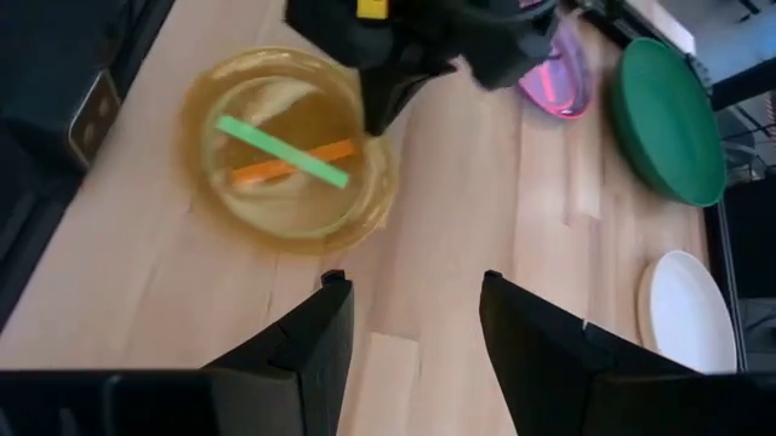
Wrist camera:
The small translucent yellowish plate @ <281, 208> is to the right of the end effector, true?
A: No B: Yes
A: No

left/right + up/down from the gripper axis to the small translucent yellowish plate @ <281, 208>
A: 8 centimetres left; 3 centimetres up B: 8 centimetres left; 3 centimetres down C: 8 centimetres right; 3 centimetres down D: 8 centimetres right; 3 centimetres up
B: 8 centimetres left; 3 centimetres down

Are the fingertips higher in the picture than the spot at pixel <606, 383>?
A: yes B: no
A: yes

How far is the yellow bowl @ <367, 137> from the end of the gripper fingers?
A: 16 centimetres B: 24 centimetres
B: 24 centimetres

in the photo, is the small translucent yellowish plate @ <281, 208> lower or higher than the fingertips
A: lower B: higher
B: higher

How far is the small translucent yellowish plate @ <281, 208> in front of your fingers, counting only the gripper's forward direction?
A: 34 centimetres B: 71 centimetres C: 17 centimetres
C: 17 centimetres

